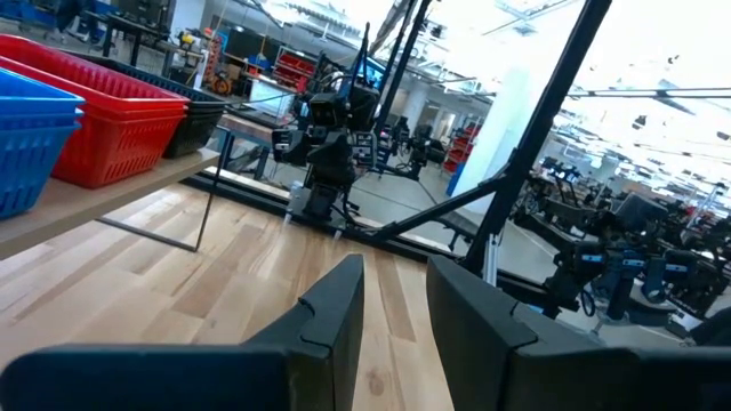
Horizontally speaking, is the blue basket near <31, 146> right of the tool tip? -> no
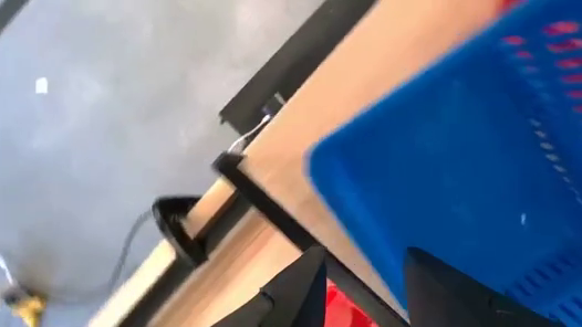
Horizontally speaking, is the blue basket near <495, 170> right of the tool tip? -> yes
